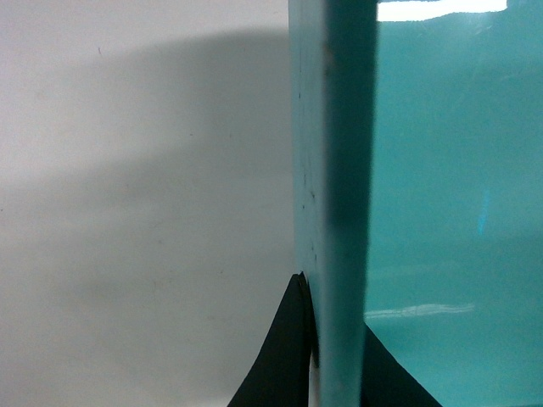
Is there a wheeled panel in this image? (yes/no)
no
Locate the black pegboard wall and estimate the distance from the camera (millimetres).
not in view
Tell me the distance from the viewpoint to the pale desk @ (128, 213). Roughly is fine.
approx. 186 millimeters
Depth estimate for point (119, 279), please. Roughly is fine.
approx. 196 millimeters
